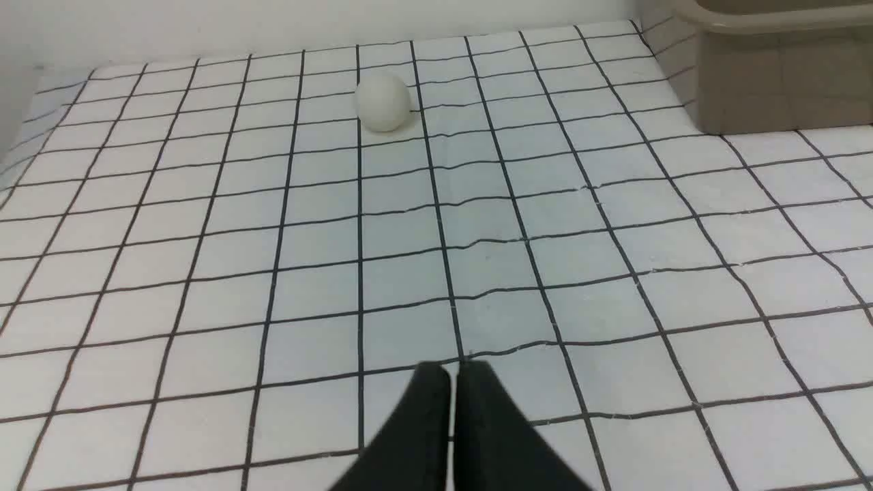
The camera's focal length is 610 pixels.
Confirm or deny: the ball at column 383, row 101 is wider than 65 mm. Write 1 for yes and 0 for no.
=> 0
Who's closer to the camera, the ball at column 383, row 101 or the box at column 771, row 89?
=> box
